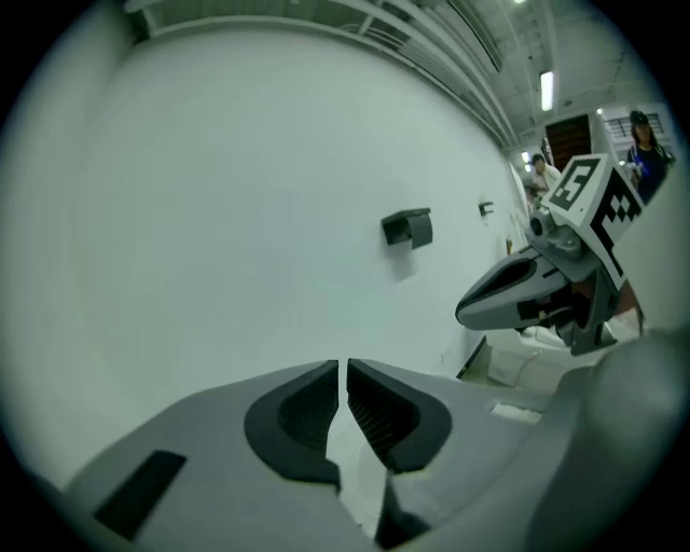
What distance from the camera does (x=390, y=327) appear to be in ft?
1.914

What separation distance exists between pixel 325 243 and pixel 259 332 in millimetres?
308

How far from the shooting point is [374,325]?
0.550 metres

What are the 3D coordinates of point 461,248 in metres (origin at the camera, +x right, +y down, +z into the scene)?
(0.689, -0.167, 0.841)

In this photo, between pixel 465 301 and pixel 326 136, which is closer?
pixel 465 301

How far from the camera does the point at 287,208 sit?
41.5 cm

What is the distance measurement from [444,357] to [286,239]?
3.182 ft

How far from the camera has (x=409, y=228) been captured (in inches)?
19.20

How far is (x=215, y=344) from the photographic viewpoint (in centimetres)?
33.4

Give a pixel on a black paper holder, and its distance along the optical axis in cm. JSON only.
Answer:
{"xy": [408, 228], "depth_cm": 49.1}

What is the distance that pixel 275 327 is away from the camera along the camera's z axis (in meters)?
0.407

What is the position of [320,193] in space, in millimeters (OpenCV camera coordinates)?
(-76, -251, 456)

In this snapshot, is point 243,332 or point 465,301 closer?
point 465,301

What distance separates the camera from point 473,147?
110.8 cm

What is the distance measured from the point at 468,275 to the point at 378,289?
731mm

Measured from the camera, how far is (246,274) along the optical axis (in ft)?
1.227

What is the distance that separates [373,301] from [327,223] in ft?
0.970

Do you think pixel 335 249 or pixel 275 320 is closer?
pixel 275 320
